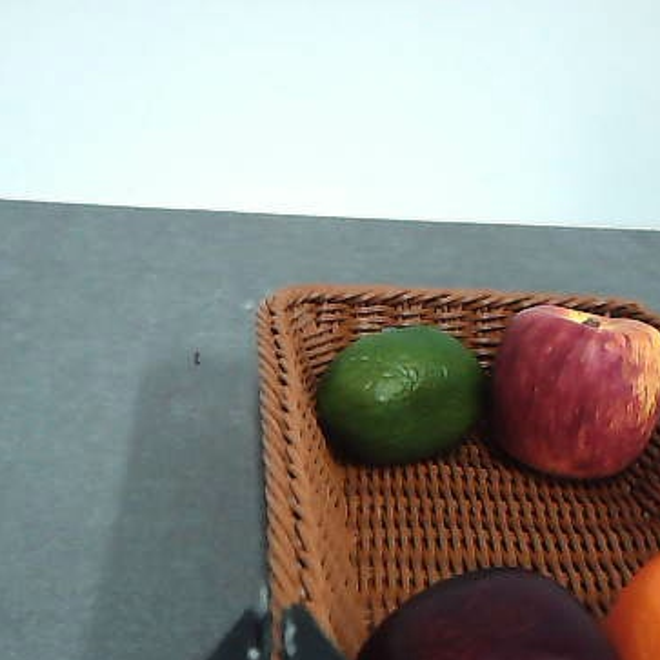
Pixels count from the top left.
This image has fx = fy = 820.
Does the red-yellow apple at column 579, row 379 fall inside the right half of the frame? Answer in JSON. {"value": "yes"}
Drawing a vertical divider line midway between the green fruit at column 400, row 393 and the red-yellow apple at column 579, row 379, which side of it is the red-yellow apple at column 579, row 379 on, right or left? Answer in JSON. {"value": "right"}
